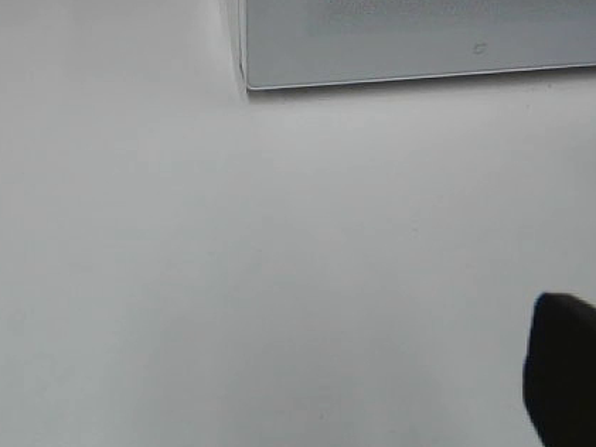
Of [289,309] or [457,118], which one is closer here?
[289,309]

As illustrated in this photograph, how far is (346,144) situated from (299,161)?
1.42 inches

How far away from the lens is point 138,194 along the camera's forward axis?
466 mm

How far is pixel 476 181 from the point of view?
476mm

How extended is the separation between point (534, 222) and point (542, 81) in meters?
0.14

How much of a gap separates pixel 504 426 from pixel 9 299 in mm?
285

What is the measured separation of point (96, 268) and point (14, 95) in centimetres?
18.5

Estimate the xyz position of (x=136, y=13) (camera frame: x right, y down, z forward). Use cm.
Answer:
(-14.0, -18.3, 59.0)

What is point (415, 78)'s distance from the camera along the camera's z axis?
518 mm

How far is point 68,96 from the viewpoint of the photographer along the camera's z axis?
52.5 centimetres

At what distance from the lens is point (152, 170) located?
1.573 ft

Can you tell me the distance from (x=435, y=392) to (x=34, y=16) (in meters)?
0.45

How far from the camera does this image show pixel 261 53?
478 millimetres

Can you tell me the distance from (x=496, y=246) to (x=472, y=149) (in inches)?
3.30

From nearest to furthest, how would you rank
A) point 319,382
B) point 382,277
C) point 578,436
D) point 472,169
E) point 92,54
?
point 578,436 < point 319,382 < point 382,277 < point 472,169 < point 92,54

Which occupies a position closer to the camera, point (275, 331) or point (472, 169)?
point (275, 331)

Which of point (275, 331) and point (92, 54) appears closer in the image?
point (275, 331)

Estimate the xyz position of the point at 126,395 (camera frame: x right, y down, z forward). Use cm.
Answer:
(-9.2, 9.2, 38.0)

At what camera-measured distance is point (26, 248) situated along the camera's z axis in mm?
438

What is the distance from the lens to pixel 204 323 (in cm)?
40.8

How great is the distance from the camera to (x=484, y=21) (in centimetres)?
48.2

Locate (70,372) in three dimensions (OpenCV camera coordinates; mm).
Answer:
(-126, 82, 387)

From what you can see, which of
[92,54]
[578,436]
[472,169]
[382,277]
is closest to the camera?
[578,436]
